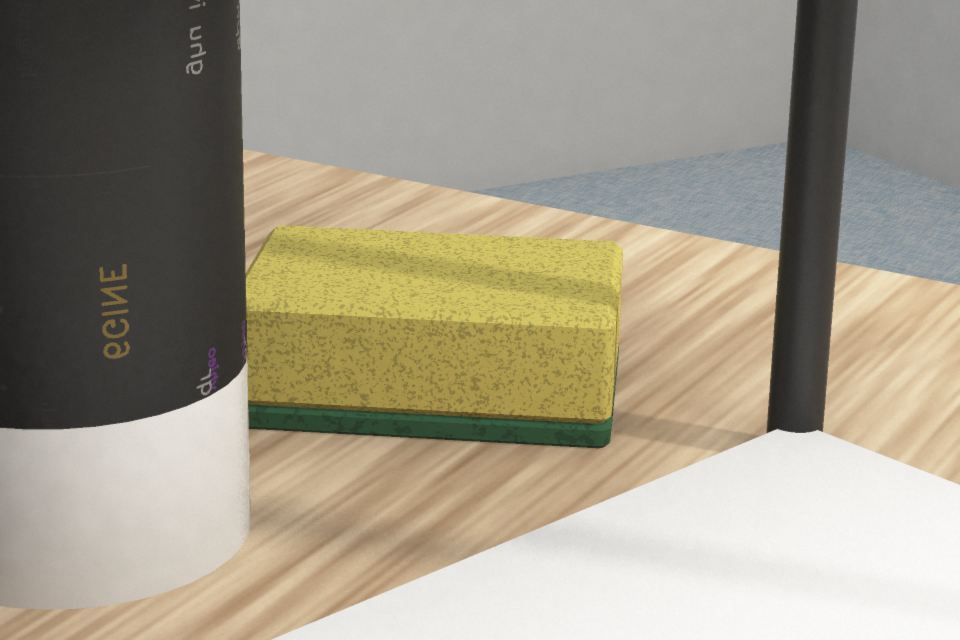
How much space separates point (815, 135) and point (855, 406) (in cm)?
9.1

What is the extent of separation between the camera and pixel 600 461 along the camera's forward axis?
510 mm

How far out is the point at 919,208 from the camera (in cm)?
362.3

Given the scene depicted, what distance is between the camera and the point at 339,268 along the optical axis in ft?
1.755

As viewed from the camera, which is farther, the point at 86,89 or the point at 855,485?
the point at 855,485

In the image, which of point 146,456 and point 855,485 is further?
point 855,485

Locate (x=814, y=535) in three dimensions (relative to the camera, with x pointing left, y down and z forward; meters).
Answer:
(-0.071, 0.046, 0.457)

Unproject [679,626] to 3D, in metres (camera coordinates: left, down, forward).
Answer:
(-0.039, 0.060, 0.419)

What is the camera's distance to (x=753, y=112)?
392.5cm

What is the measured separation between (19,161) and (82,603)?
0.094 metres

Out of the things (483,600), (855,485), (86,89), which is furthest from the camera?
(855,485)

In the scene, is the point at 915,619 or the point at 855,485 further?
the point at 855,485

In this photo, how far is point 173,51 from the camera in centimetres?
40.9

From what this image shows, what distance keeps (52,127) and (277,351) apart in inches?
4.92

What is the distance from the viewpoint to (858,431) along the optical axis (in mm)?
529

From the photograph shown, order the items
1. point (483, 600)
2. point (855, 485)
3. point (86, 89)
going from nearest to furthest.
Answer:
1. point (86, 89)
2. point (483, 600)
3. point (855, 485)

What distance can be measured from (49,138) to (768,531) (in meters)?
0.172

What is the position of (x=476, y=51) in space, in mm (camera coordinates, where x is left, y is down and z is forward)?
(6, -447, 3584)

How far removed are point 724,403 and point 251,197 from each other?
21.3cm

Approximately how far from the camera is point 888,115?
385.6 cm

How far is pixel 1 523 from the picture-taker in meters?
0.432

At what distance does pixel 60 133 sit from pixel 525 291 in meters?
0.152

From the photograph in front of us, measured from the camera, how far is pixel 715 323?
0.597m
